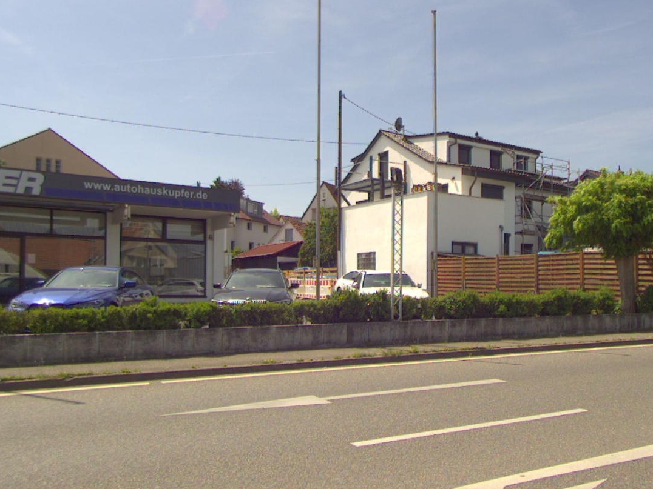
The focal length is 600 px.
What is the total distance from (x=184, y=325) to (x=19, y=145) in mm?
46390

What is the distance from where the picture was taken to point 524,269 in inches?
861

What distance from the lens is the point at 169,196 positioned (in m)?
20.0

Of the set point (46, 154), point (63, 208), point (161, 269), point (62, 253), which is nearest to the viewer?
point (63, 208)

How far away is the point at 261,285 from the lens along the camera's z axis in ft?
42.8

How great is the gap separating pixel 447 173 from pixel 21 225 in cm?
2035

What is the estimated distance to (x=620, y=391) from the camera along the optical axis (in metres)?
7.47

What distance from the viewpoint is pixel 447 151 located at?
1337 inches

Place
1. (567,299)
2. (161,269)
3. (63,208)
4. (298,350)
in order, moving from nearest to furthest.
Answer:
1. (298,350)
2. (567,299)
3. (63,208)
4. (161,269)

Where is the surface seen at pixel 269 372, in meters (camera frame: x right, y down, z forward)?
(-0.83, 1.81, 8.68)

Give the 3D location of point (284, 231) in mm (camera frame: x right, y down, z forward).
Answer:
(-4542, -1340, 64320)

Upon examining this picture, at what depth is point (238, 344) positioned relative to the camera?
10.5m

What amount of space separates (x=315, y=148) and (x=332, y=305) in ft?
10.2

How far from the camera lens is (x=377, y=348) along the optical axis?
34.2ft

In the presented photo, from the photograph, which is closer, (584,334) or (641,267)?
(584,334)

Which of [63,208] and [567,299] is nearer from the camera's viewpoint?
[567,299]

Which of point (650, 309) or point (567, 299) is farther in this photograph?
point (650, 309)

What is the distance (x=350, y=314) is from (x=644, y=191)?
30.7ft

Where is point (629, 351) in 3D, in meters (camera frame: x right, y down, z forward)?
(5.90, 2.00, 11.48)

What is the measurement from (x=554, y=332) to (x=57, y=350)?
10390mm

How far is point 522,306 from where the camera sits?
14.0m

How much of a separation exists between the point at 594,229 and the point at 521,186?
814 inches

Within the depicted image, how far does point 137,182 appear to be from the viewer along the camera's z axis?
19.4 m
